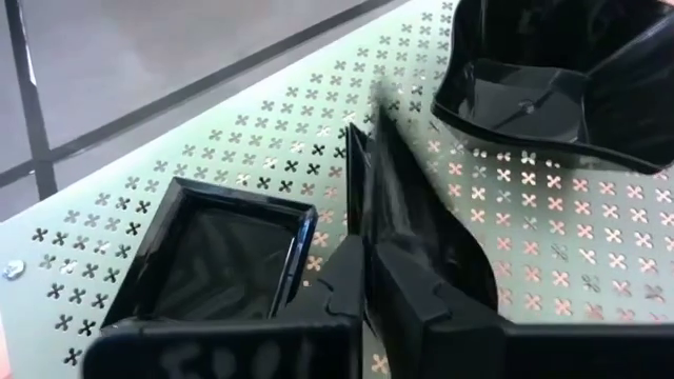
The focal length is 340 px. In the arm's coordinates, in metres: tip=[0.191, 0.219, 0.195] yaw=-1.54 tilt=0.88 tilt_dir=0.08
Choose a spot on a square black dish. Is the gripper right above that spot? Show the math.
Square black dish: at (205, 253)
Spot straight below the gripper: (370, 284)
Error right in the image: about -0.071 m
Error up in the image: about 0.012 m
Image right, in the arm's axes = (cos(yaw), sin(yaw)) = (cos(-1.54), sin(-1.54)) = (0.031, -1.000)
Image up, in the arm's axes = (-sin(yaw), cos(yaw)) = (1.000, 0.031)
Move = error right * image right + error up * image up = -0.071 * (0.031, -1.000) + 0.012 * (1.000, 0.031) = (0.010, 0.071) m
Goal = tip + move = (0.191, 0.219) + (0.010, 0.071) = (0.201, 0.290) m
Length of the move = sqrt(0.010^2 + 0.071^2) = 0.072 m
Lined up (within 0.02 m)? 0.072 >= 0.02, so no
